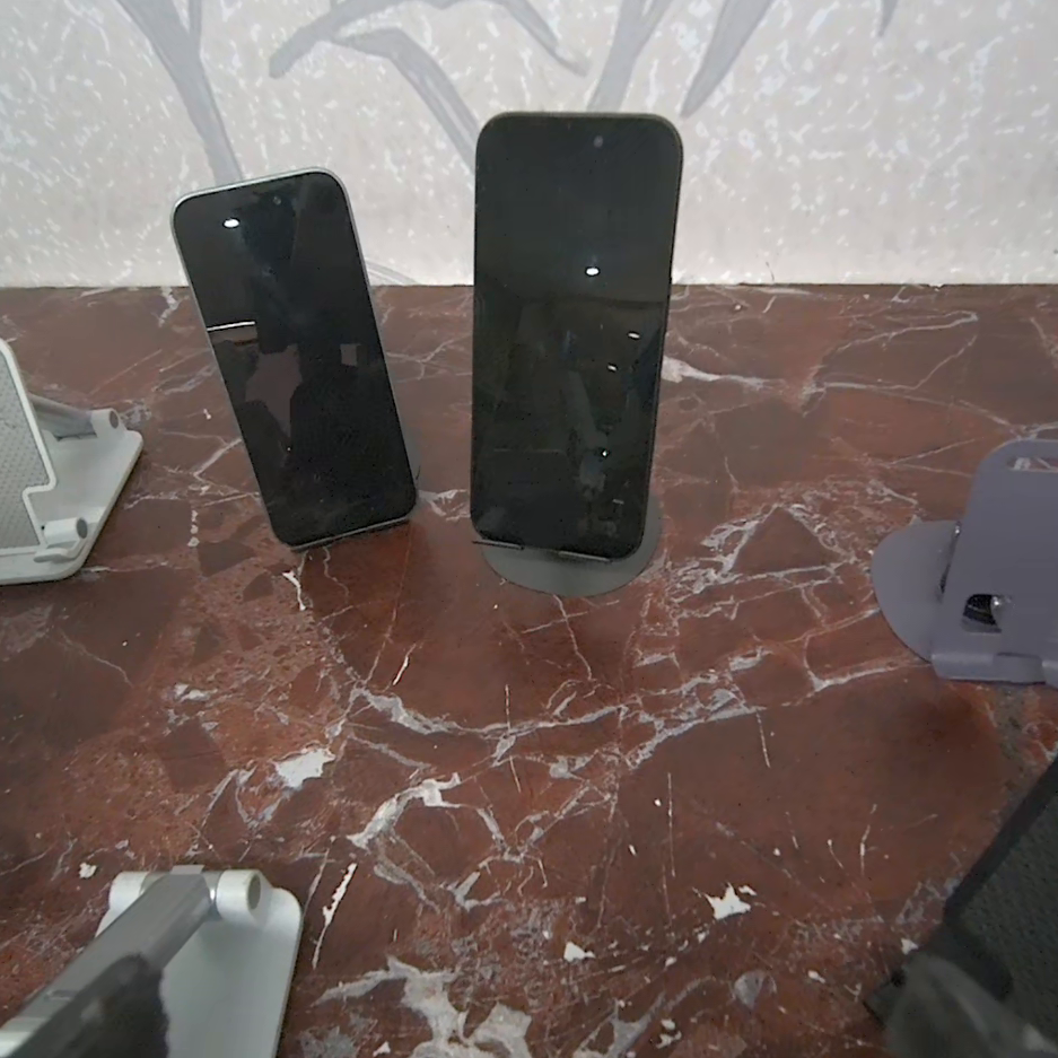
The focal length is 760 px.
Judging by the image, how wide do you think the tall black phone @ <573, 334> is? I need it in centimetres. No need to be exact. Return JSON.
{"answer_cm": 7}

Judging by the image, how wide do you think the small black phone @ <293, 357> is? I need it in centimetres. No need to be exact. Return JSON.
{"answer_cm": 7}

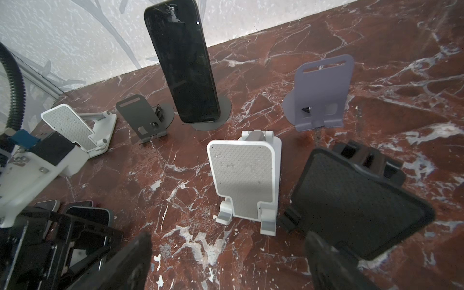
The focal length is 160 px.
Judging by the image, how wide do you think the lilac stand @ <324, 95> is? I need it in centimetres. No need to be exact. Return JSON.
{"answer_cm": 6}

